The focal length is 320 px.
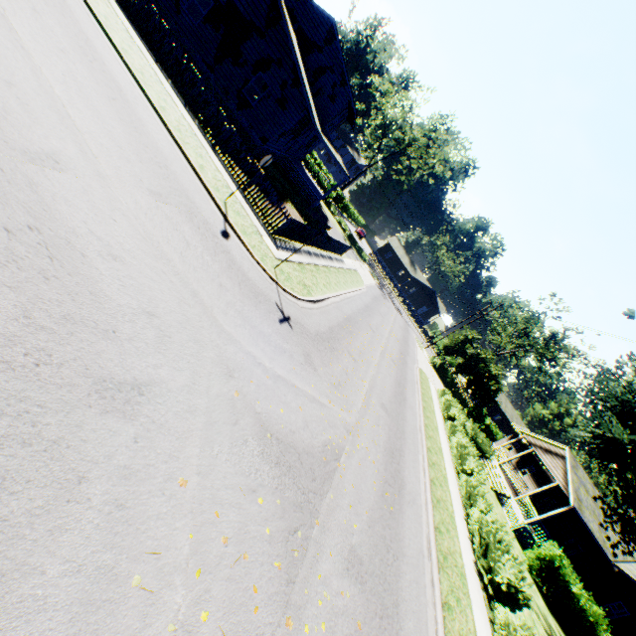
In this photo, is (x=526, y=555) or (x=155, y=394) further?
(x=526, y=555)

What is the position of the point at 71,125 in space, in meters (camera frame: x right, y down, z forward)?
(-5.24, -4.08, 6.75)

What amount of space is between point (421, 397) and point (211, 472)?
1999cm

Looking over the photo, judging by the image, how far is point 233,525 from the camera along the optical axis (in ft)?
15.2

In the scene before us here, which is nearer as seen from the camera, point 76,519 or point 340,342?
point 76,519

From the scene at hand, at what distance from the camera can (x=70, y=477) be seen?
11.0ft

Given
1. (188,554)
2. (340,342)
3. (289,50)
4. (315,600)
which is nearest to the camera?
(188,554)

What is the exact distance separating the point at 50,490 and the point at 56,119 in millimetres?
7123

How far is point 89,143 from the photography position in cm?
695

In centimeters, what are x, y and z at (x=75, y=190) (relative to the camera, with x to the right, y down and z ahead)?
(-442, -232, 578)

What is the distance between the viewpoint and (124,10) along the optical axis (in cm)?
1478

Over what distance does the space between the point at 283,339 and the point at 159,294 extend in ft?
13.4

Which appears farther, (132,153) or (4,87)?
(132,153)

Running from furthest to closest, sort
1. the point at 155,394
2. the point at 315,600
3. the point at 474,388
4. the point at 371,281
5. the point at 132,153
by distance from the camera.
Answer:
1. the point at 474,388
2. the point at 371,281
3. the point at 132,153
4. the point at 315,600
5. the point at 155,394

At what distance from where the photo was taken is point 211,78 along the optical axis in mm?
19531

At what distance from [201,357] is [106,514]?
9.71 feet

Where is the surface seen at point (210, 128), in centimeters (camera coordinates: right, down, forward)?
(-545, -956, 1606)

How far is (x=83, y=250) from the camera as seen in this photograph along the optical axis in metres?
5.16

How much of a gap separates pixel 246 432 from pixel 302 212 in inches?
864

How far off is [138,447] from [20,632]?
1.79m

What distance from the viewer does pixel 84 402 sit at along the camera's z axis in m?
3.88

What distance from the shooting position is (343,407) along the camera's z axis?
10.3 meters

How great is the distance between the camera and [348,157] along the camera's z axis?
77.5 meters
